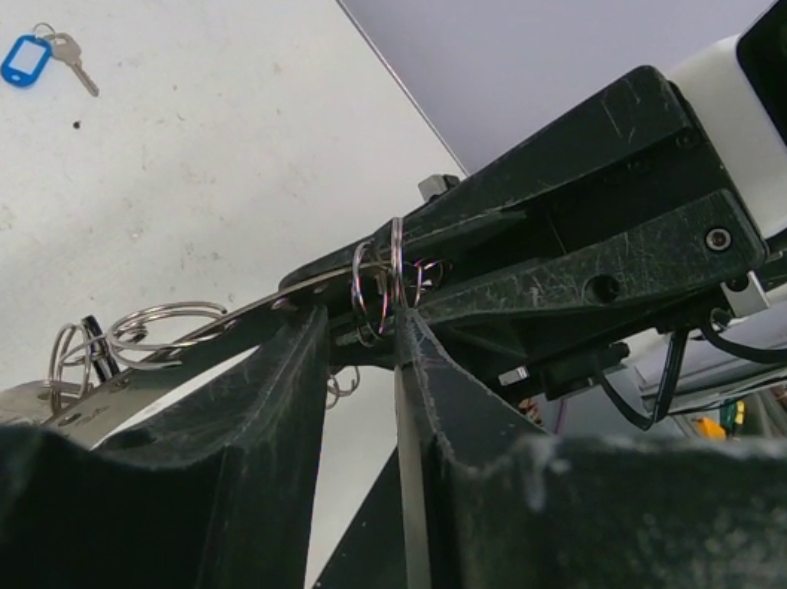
> Would the small silver key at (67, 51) be too far away for the gripper fingertips to reach if they can move at most 0.7 meters in a straight line? (Y/N)
N
> What should the robot do to move the blue tag at (24, 64) to where the small silver key at (67, 51) is? Give the distances along the camera's left/right, up/down and forward/back.
right by 0.015 meters; up by 0.018 meters; forward by 0.031 meters
